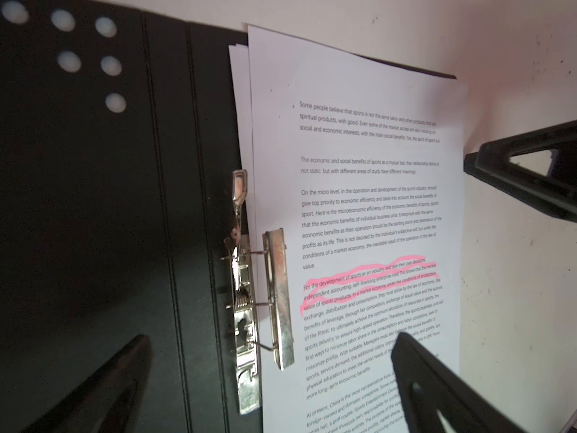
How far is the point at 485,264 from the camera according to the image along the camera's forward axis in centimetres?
28.1

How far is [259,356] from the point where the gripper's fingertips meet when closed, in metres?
0.062

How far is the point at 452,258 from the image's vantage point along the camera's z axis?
0.809ft

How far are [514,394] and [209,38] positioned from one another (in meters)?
0.493

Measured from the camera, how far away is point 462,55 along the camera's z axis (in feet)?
0.775

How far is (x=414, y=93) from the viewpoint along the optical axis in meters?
0.206

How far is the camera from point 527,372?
35.4 cm

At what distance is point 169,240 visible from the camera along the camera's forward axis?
11.8 cm

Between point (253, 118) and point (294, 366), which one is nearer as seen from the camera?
point (253, 118)

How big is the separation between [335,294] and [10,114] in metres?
0.190

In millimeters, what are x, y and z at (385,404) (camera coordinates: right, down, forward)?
(79, 145, 211)

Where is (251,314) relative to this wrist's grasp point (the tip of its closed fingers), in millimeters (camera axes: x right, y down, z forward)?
(-13, 4, 48)

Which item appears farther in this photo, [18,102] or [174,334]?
[174,334]

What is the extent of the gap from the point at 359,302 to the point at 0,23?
9.20 inches

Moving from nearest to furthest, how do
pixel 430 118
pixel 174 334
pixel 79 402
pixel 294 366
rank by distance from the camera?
1. pixel 79 402
2. pixel 174 334
3. pixel 294 366
4. pixel 430 118

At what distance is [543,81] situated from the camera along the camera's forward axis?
324 mm

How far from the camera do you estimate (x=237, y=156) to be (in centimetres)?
13.4

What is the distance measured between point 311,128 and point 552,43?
1.277 feet

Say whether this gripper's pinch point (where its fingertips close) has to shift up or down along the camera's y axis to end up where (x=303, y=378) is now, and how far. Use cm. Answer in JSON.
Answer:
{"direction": "down", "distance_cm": 5.2}

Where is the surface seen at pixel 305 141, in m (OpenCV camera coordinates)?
(0.010, -0.045, 0.156)

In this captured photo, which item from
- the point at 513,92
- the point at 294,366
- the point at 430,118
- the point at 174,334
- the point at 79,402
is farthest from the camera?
the point at 513,92

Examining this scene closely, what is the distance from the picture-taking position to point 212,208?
0.128 meters

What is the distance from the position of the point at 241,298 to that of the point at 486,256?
0.277 m

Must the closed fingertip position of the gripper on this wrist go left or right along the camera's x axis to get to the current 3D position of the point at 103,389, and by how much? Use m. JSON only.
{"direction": "left", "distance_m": 0.043}

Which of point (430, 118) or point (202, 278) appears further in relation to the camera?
point (430, 118)

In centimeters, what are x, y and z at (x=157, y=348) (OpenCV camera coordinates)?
(-6.7, 6.3, 11.8)

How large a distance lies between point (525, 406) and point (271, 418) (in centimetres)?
40.1
